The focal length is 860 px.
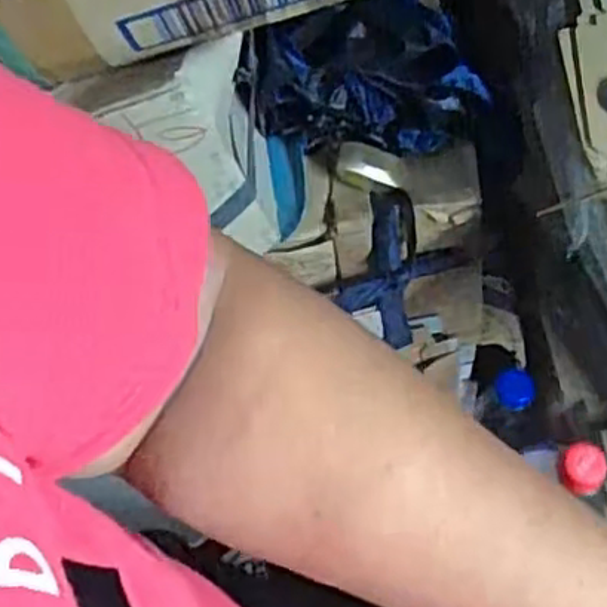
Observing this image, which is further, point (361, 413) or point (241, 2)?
point (241, 2)

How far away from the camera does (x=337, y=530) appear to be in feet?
0.940

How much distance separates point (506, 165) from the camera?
0.635m

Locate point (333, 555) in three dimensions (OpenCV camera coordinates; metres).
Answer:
(0.011, 0.083, 0.296)

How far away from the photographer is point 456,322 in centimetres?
70.0

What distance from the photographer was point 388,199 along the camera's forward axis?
60.9 cm

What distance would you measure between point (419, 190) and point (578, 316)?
6.84 inches

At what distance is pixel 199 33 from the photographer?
1.652 ft

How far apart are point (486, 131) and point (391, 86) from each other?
84 mm

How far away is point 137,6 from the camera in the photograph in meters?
0.465

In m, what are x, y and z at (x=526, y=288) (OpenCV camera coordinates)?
(0.191, -0.013, 0.723)

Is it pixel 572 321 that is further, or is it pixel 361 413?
pixel 572 321

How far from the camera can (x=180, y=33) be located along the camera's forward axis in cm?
49.9

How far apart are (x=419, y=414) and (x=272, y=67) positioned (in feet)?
1.141

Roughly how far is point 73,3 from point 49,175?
0.795 ft

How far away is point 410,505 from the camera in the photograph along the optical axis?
0.908ft

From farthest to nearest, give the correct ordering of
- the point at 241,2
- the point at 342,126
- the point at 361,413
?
1. the point at 342,126
2. the point at 241,2
3. the point at 361,413

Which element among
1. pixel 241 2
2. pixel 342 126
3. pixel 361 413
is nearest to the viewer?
pixel 361 413

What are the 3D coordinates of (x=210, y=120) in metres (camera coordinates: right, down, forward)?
(-0.054, -0.106, 0.497)

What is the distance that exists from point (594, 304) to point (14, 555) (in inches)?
22.38

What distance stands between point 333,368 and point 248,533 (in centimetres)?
6.1

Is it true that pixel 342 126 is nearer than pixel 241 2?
No

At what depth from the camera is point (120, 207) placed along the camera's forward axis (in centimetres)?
26.9
